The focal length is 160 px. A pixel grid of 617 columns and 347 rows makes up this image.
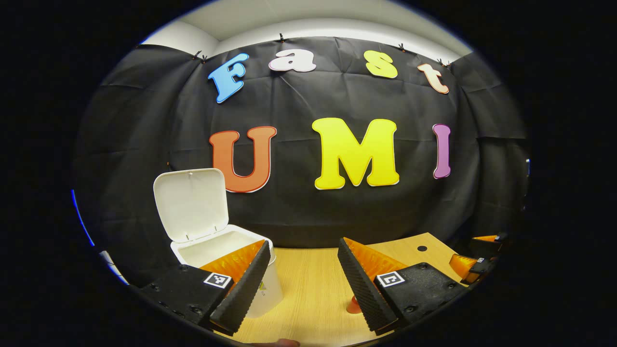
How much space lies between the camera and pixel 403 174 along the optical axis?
0.525 meters

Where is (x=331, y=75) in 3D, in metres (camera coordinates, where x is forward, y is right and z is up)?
(0.525, 0.100, 0.493)

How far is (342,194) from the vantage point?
0.548m

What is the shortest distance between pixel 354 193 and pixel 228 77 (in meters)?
0.846

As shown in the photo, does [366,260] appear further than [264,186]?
No

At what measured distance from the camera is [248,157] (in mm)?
563

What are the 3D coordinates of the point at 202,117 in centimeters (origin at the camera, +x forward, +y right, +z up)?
(55.4, -50.0, 31.7)

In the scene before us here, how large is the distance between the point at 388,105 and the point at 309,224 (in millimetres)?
656

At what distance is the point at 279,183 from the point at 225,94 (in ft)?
1.785

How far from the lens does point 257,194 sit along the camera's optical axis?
568 mm

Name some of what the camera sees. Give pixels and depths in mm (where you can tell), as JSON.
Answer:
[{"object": "white desktop bin", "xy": [267, 289]}, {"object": "wooden table", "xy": [308, 284], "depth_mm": 398}]

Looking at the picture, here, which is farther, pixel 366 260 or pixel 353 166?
pixel 353 166

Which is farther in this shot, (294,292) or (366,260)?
(294,292)

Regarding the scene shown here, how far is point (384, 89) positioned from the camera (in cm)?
52.8

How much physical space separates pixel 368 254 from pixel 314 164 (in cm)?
45.8

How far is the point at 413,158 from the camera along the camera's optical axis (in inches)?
20.25

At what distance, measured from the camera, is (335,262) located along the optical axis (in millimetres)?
519

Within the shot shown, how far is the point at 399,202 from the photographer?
1.761 ft
